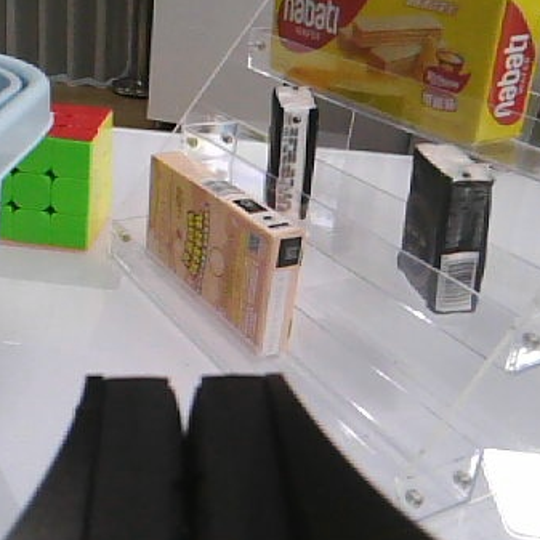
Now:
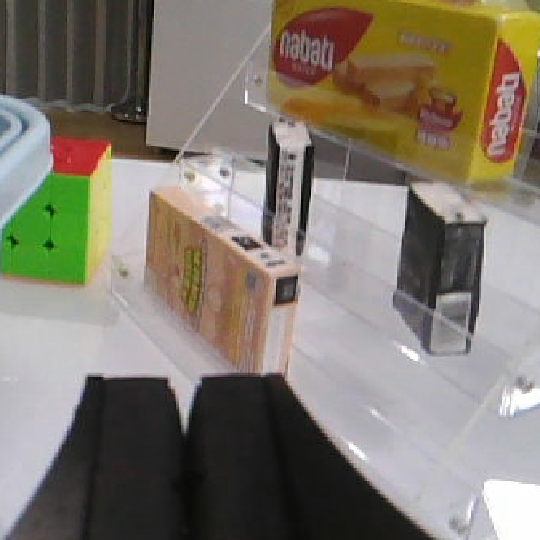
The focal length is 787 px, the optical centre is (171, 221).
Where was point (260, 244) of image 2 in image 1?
[263, 207]
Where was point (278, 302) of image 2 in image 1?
[281, 263]
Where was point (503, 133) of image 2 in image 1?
[511, 95]
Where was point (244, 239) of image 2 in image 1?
[247, 202]
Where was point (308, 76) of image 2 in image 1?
[312, 40]
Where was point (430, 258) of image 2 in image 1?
[436, 218]
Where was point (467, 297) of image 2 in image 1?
[473, 256]
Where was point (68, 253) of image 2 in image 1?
[69, 219]
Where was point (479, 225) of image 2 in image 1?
[487, 184]
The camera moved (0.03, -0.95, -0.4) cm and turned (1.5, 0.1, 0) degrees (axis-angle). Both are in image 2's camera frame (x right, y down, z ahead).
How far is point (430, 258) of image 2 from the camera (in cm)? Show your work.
Match in image 1: (436, 218)
Lens distortion: small
Corrected for the turn = (436, 218) rotated by (-1.5, -0.1, 0) degrees = (435, 239)
Shift in y = 239 - 258 = -19 px
Pixels from centre = 239 - 221 = 18 px
Depth = (focal length × move down - pixels from centre × move ahead) / shift = (787 × (-0.95) - 18 × (-0.4)) / (-19) = (-747.65 - (-7.2)) / (-19) = -740.45 / (-19) = 39.0 cm
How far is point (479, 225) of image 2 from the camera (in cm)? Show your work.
Match in image 1: (487, 184)
Lens distortion: small
Corrected for the turn = (487, 184) rotated by (-1.5, -0.1, 0) degrees = (485, 205)
Shift in y = 205 - 225 = -20 px
Pixels from centre = 205 - 221 = -16 px
Depth = (focal length × move down - pixels from centre × move ahead) / shift = (787 × (-0.95) - (-16) × (-0.4)) / (-20) = (-747.65 - 6.4) / (-20) = -754.05 / (-20) = 37.7 cm
